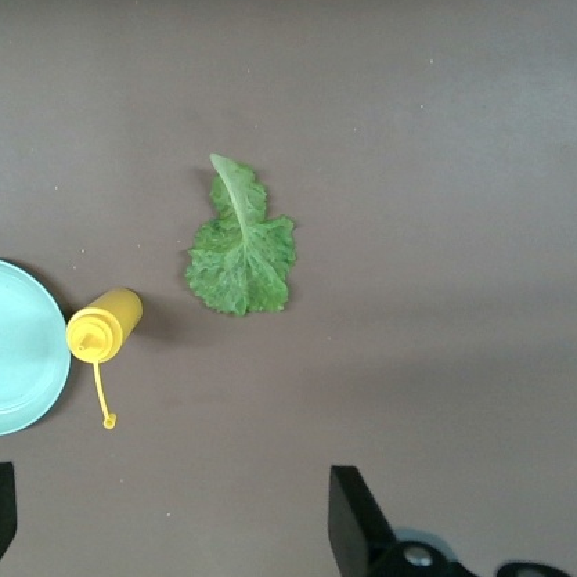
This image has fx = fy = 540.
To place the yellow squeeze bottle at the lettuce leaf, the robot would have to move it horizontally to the right in the image.
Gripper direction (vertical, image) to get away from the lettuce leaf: down.
